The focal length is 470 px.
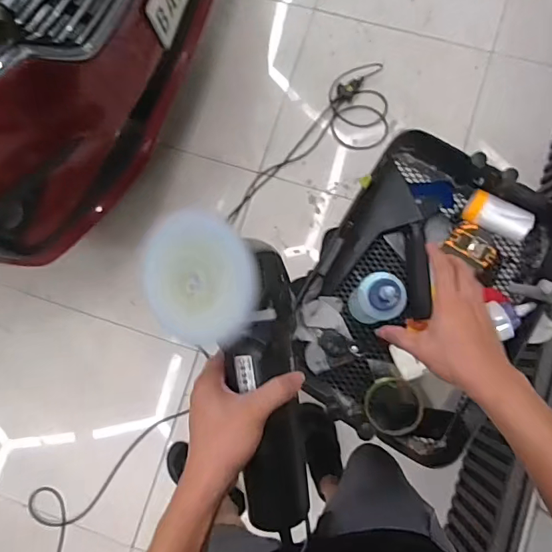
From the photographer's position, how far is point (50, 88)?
1.112 meters

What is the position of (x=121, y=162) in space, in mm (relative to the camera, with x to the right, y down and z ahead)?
(-424, -311, 1277)

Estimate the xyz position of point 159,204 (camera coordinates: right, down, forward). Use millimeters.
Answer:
(-392, -241, 1573)

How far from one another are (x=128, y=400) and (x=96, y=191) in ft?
2.268

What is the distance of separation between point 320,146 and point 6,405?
1.333m

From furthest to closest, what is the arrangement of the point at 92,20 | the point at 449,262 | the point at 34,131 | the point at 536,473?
the point at 34,131 → the point at 92,20 → the point at 449,262 → the point at 536,473

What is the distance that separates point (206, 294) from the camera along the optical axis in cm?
36.6

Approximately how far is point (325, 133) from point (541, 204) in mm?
940

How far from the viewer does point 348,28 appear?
61.38 inches

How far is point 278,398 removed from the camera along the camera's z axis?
0.413 metres

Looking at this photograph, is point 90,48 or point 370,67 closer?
point 90,48

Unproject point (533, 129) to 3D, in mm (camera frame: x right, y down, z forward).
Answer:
(794, -452, 1435)

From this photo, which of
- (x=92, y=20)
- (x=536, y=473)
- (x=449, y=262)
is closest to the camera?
(x=536, y=473)

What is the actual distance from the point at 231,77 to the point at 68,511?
4.964 ft

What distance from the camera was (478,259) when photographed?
0.720m

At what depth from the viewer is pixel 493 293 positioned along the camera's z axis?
2.303ft

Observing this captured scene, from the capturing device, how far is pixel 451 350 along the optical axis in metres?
0.475

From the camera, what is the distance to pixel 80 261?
1.525 meters

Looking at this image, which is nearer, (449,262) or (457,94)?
(449,262)

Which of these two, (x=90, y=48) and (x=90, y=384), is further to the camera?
(x=90, y=384)

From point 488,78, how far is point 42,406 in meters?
1.786

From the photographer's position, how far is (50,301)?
1.551 m

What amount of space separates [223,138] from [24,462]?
4.022 ft
